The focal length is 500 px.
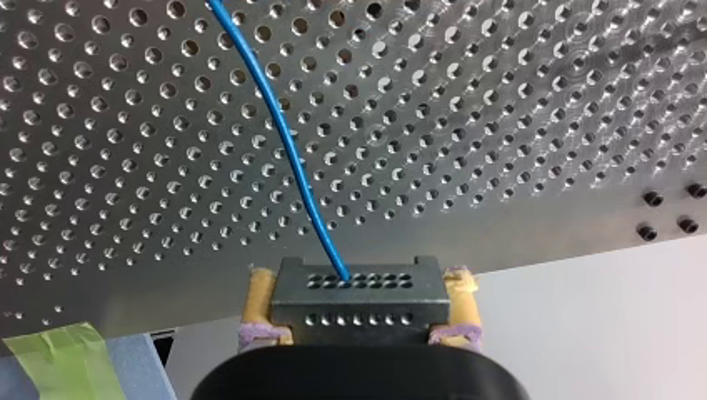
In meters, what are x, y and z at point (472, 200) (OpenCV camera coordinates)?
(0.077, -0.009, 0.332)

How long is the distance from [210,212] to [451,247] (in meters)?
0.17

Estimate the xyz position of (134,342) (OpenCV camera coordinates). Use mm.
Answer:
(-181, 105, 413)

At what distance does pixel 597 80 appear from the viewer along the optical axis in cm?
29.1

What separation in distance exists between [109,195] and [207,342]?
2.374ft

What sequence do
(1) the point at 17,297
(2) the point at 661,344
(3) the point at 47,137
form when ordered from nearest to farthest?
(3) the point at 47,137
(1) the point at 17,297
(2) the point at 661,344

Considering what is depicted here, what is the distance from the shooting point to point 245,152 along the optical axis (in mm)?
301

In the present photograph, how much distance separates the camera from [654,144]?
319mm

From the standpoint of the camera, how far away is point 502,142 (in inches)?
12.17

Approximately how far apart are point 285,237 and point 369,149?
0.278 ft

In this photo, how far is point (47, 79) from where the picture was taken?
0.27 meters

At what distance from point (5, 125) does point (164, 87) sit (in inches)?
3.70

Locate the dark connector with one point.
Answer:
(359, 292)

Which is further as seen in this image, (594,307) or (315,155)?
(594,307)

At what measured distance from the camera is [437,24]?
26.6 cm

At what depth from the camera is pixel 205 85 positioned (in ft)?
0.92

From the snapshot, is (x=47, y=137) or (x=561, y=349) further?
(x=561, y=349)

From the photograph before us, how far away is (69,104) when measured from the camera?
0.913ft

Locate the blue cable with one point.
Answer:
(289, 144)
